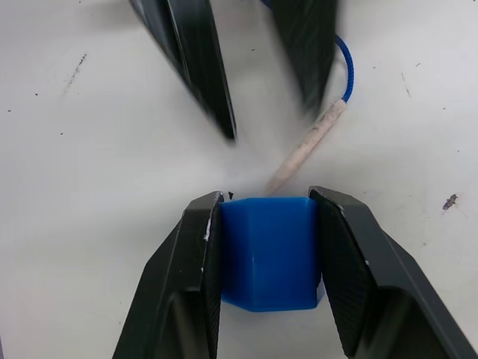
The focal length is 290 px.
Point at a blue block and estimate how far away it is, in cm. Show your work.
Location: (269, 261)
Edge pixels: (268, 198), (271, 311)
Size in the image = √((271 - 268)² + (311 - 198)²) = 113 px
Real size ≈ 2.9 cm
Depth = focal length × real size / size in the image = 290 × 2.9 / 113 = 7.4 cm
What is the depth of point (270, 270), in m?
0.08
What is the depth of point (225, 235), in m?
0.09
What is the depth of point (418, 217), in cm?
10.2
